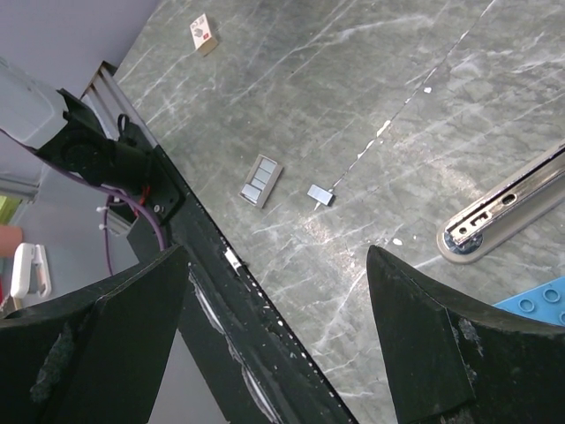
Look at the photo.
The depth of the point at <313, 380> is 31.8 centimetres.
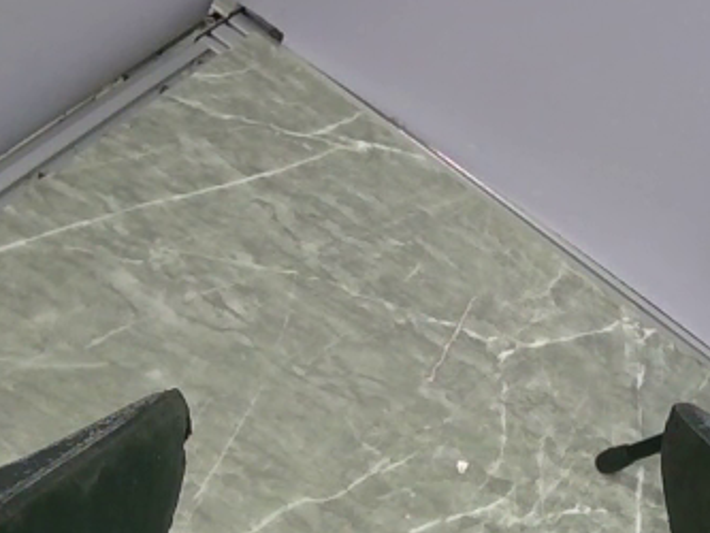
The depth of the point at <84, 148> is 58.3 centimetres.
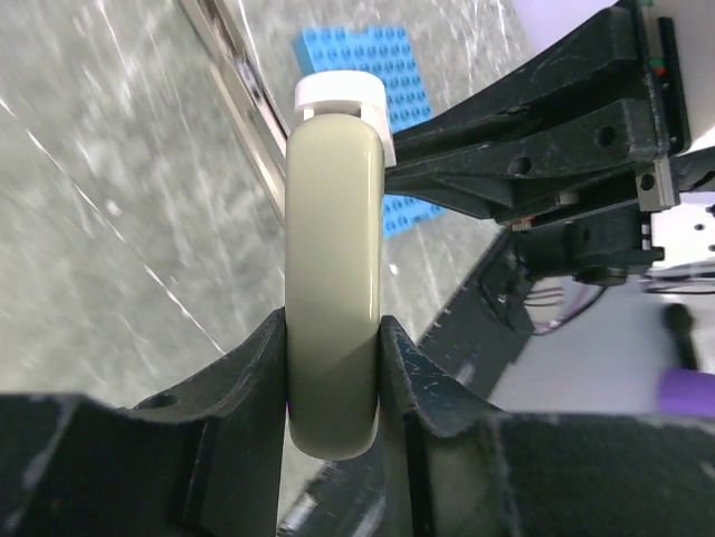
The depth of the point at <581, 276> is 46.1 centimetres.
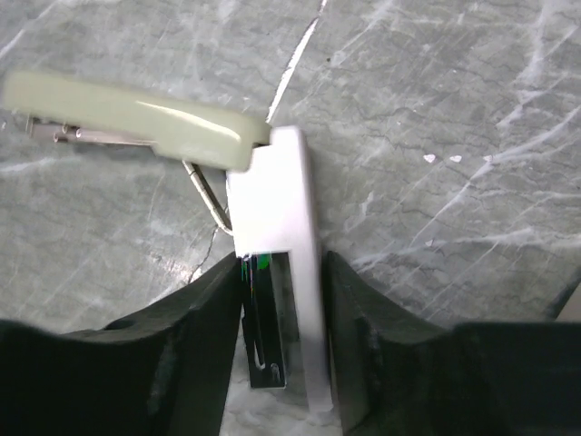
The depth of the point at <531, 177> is 14.6 centimetres.
